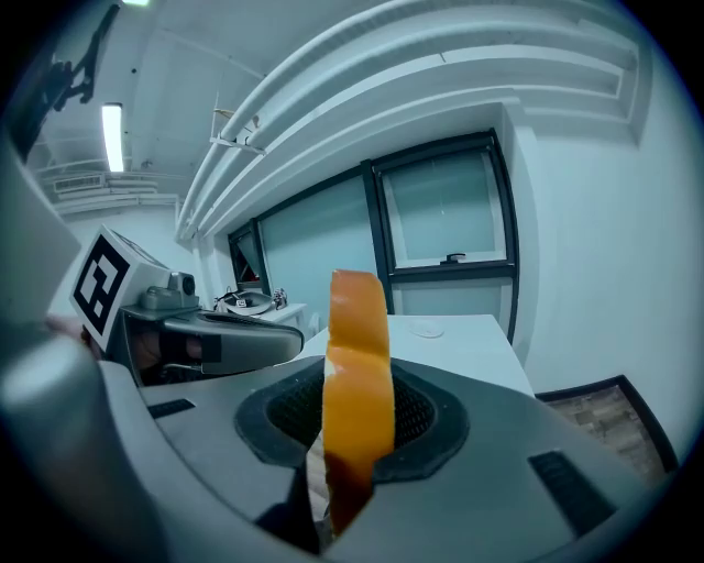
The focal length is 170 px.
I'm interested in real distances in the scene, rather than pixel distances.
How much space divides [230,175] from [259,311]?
4.047 feet

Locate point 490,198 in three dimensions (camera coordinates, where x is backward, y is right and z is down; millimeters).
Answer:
(-806, 849, -499)

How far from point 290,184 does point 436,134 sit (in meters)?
1.153

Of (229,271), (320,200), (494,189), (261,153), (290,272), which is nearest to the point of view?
(494,189)

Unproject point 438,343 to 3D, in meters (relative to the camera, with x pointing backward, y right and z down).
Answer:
(-0.545, 0.308, 0.239)

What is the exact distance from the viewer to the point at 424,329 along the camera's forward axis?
644 millimetres

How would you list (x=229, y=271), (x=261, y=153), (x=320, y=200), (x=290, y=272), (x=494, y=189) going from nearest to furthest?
(x=494, y=189)
(x=261, y=153)
(x=320, y=200)
(x=290, y=272)
(x=229, y=271)

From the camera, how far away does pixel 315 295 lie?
172.5 cm

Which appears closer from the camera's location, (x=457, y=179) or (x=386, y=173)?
(x=457, y=179)

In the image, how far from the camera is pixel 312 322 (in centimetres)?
180.6

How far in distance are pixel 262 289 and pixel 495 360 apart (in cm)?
241.0

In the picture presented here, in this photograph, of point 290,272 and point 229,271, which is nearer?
point 290,272

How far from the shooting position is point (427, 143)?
855 mm

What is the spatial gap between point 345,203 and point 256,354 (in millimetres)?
1381

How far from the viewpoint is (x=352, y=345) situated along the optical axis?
0.282ft

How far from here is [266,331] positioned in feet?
0.372

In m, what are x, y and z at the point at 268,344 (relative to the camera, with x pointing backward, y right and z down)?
(-0.111, -0.063, 0.049)

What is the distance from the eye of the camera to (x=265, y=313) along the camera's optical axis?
116.0 centimetres

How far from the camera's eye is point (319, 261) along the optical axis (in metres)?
1.591

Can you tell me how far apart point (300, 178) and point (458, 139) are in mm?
1174

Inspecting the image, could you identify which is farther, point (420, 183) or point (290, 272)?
point (290, 272)

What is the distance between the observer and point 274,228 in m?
1.853

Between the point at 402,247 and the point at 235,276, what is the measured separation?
109.36 inches
